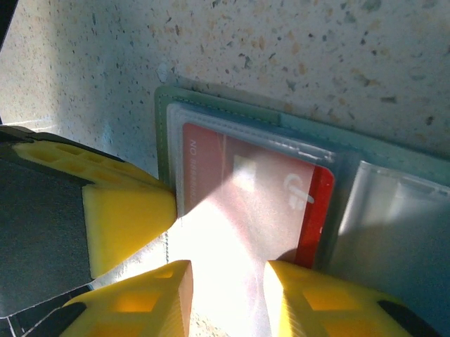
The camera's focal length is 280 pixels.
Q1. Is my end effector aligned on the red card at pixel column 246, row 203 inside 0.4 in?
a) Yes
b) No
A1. b

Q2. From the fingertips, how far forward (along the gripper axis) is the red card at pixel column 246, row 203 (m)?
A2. 0.010 m.

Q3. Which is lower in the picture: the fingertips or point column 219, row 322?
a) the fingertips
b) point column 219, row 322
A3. b

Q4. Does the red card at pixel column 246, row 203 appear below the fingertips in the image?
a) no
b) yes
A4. a

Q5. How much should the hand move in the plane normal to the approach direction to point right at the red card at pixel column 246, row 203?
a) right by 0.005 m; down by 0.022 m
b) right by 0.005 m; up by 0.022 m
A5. b

